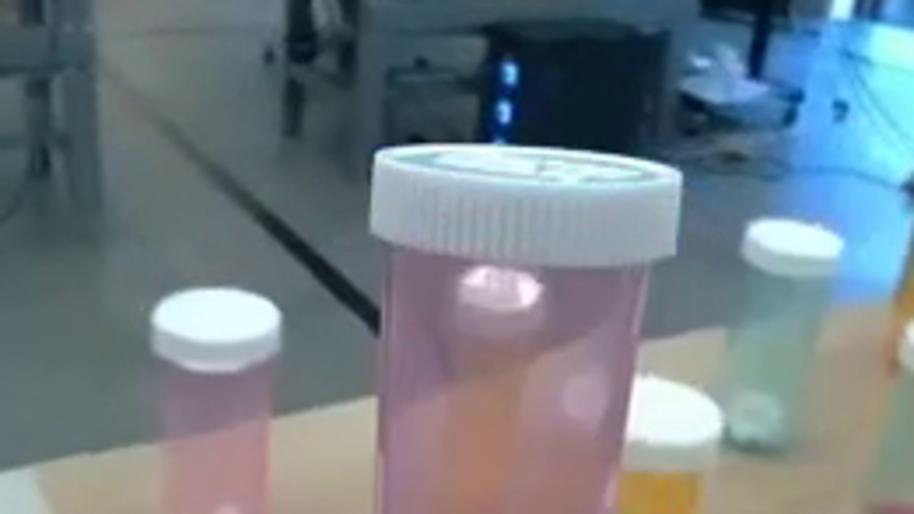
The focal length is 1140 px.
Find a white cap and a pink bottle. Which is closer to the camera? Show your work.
White cap: at (495, 204), depth ≈ 8.6 cm
Pink bottle: at (215, 326), depth ≈ 24.3 cm
Compare the depths: 8.6 < 24.3
Closer to the camera: white cap
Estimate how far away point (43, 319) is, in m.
2.493
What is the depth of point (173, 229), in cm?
298.7
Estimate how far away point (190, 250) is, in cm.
285.6
